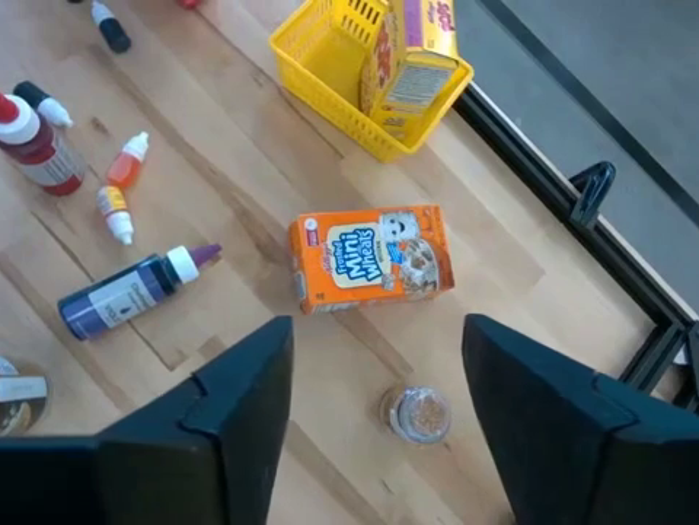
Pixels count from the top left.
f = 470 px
Input: the camera and the orange box near (x=373, y=261) more than 16 centimetres apart?
Output: Yes
Input: Order the small jar near (x=418, y=413) and the point at (x=140, y=69) by distance to the camera: which is closest?
Output: That would be the small jar near (x=418, y=413).
Input: Tell me if the point at (x=453, y=232) is nearer to the camera than 80 centimetres.
Output: Yes
Input: Estimate depth: the point at (x=204, y=149).
Output: Roughly 41.0 centimetres.
